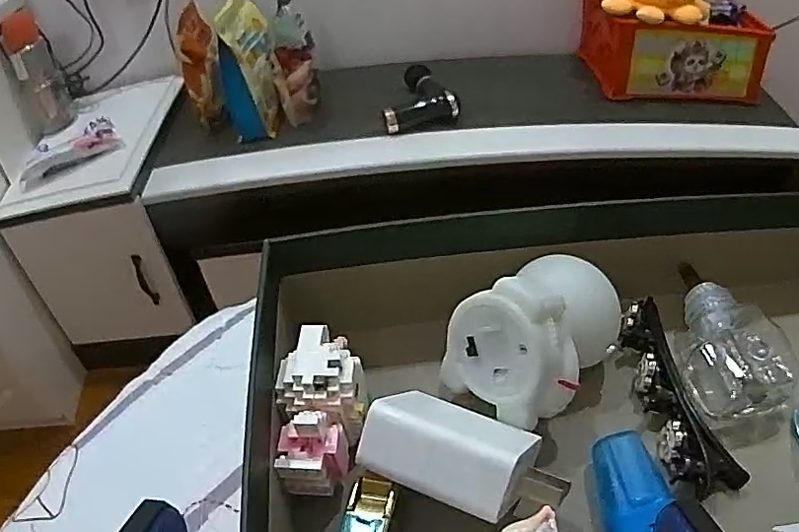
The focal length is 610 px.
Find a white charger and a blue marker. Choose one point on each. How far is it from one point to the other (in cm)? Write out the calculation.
White charger: at (444, 450), depth: about 17.8 cm
Blue marker: at (637, 524), depth: about 18.0 cm
Difference across the image: about 6.8 cm
Depth difference = 18.0 - 17.8 = 0.2 cm
Total distance = sqrt(difference across the image^2 + depth difference^2) = sqrt(6.8^2 + 0.2^2) = 6.8 cm
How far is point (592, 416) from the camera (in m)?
0.225
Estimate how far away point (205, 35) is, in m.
0.869
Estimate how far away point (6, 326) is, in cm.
90.3
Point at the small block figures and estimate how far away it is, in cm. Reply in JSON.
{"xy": [312, 424], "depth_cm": 18.3}
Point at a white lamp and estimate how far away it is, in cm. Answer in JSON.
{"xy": [529, 338], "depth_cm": 19.7}
